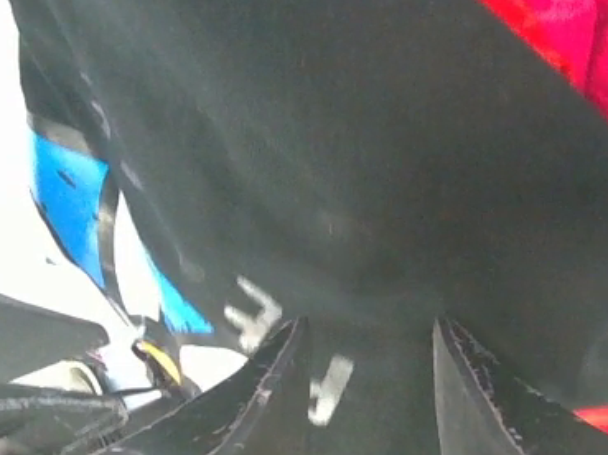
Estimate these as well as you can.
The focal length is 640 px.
[INFO] the black cloth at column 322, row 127 distance from fingertips (cm): 4.8
